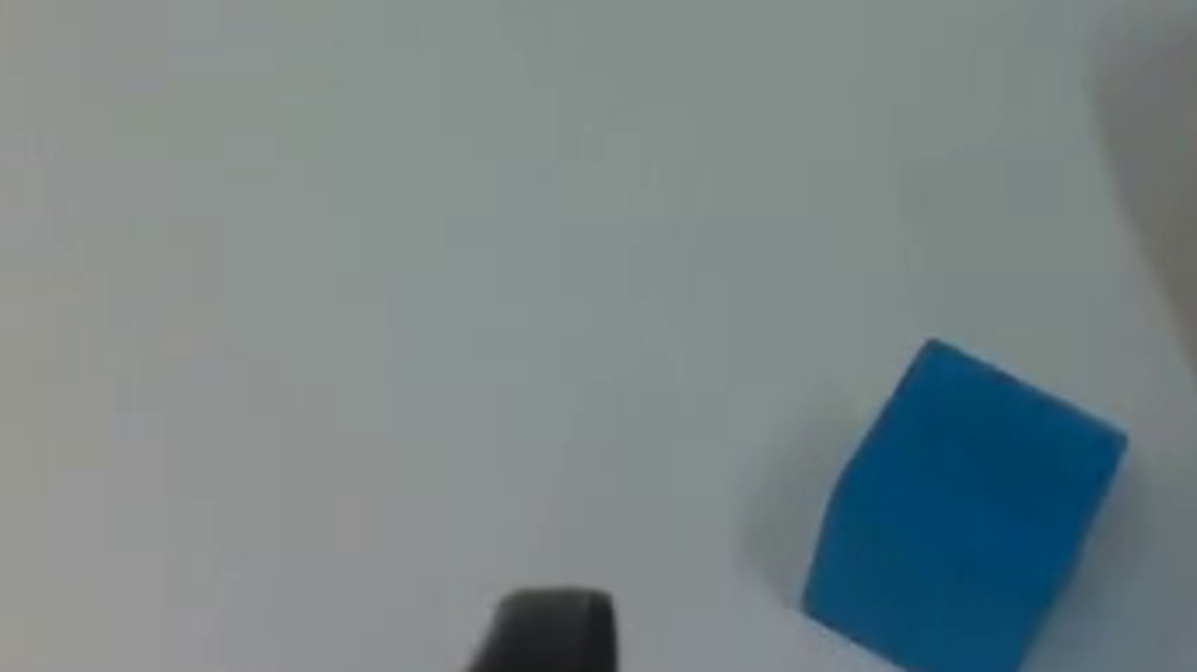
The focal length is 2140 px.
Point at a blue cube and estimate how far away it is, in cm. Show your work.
Pixel: (967, 498)
Opposite edges: (888, 660), (1024, 387)
Apparent span = √((1024 − 888)² + (660 − 387)²) = 305 px
Actual span ≈ 6.6 cm
Distance from the camera = focal length × actual span / apparent span = 2140 × 6.6 / 305 = 46.3 cm
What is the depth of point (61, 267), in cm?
52.1
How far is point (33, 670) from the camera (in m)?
0.45
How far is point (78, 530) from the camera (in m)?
0.47
